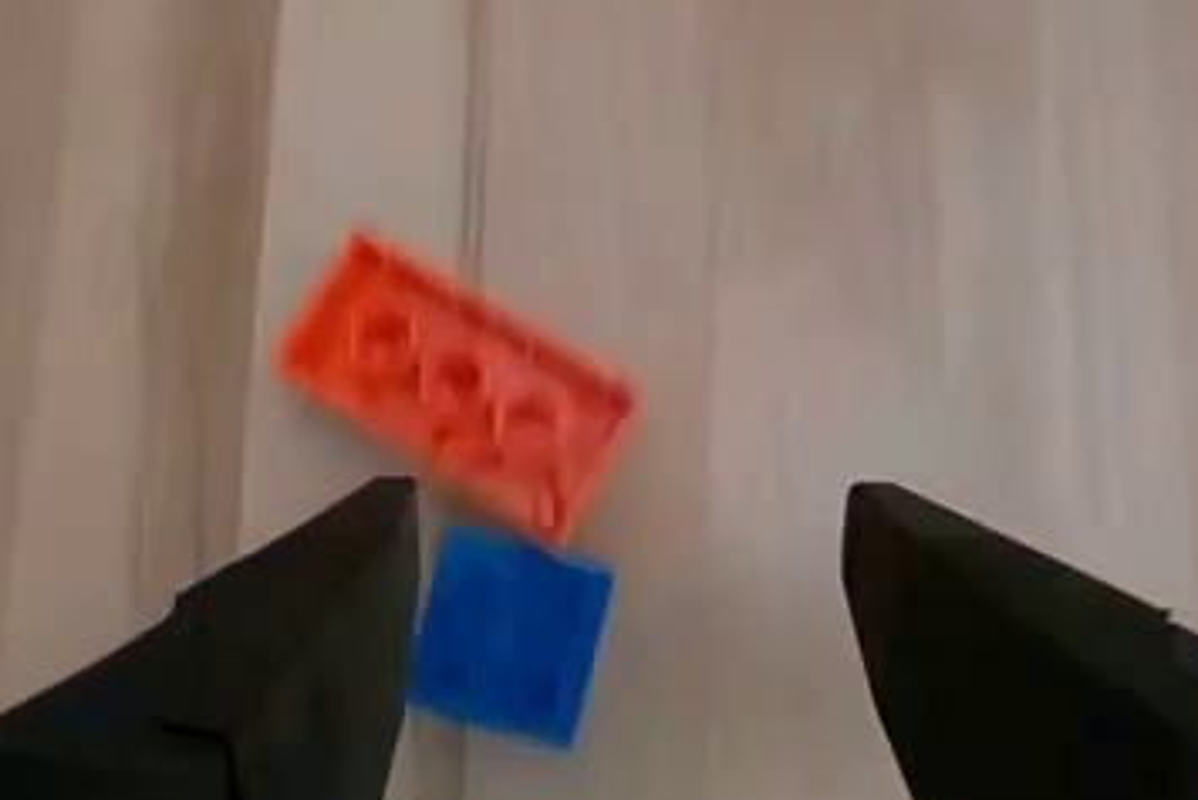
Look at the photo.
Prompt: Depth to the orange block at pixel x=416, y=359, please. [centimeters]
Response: Approximately 20.6cm.

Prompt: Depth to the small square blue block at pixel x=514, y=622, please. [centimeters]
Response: Approximately 19.6cm.

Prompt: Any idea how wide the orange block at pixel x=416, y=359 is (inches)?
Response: Approximately 1.2in.

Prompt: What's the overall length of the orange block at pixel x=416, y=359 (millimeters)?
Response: Approximately 64mm.

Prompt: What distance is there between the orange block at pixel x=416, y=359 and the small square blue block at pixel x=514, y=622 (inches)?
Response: Approximately 2.0in.

